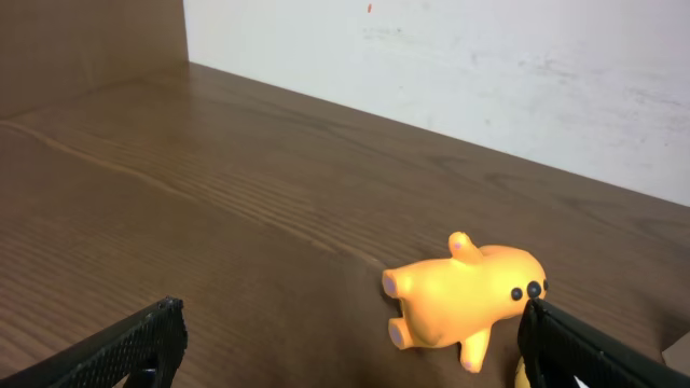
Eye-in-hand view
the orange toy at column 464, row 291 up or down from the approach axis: Down.
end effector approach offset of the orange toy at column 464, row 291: 12.0 cm.
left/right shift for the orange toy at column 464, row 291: Right by 8.2 cm.
